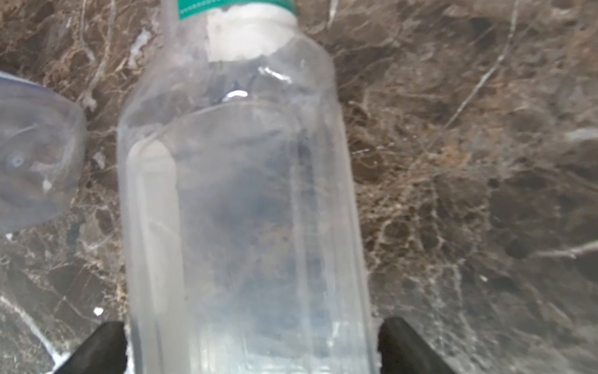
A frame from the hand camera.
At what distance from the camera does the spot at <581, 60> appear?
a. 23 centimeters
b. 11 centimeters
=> b.
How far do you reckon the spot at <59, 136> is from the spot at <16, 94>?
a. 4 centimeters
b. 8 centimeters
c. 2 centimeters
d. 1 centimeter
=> c.
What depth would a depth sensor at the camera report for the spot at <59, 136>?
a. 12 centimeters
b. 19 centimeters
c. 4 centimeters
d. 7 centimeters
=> a.
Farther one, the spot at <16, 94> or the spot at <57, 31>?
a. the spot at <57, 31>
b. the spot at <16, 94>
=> a.
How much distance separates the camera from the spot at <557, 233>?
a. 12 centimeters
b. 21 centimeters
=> a.
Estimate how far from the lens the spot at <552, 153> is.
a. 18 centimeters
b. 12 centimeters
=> b.
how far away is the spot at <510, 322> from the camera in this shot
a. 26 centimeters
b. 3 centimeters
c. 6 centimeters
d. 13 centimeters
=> d.
